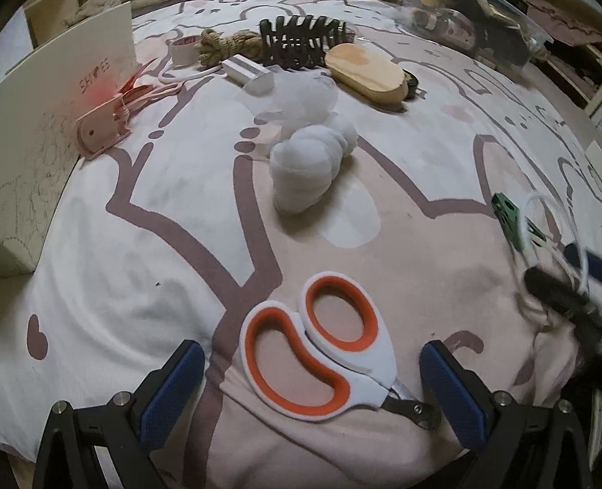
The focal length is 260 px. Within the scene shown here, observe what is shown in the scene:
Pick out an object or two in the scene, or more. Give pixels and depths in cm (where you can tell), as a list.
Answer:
- cream box (37, 126)
- tape roll (184, 48)
- white box (250, 71): 19.1 cm
- wooden brush (368, 74): 19.0 cm
- pink holder (101, 122)

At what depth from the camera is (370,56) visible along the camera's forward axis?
190mm

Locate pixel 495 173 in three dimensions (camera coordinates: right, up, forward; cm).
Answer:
(16.8, 6.8, 17.6)

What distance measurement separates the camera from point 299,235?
0.128 m

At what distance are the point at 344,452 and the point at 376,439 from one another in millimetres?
15

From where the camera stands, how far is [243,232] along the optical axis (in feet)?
0.418

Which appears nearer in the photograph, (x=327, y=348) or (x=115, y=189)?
(x=327, y=348)

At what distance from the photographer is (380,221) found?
0.136m

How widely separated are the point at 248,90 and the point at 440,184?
17.6 cm

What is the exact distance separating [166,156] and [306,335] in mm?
148

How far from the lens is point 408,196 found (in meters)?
0.149

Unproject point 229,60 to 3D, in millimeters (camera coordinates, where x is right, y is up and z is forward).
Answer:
(-71, 184, 205)

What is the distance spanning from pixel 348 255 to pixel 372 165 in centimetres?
7.2

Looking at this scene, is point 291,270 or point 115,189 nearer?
point 291,270

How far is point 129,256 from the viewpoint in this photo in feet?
0.381

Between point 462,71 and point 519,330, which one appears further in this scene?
point 462,71

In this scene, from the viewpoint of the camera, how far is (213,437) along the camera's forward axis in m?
0.083

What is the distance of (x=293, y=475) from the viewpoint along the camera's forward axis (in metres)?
0.079
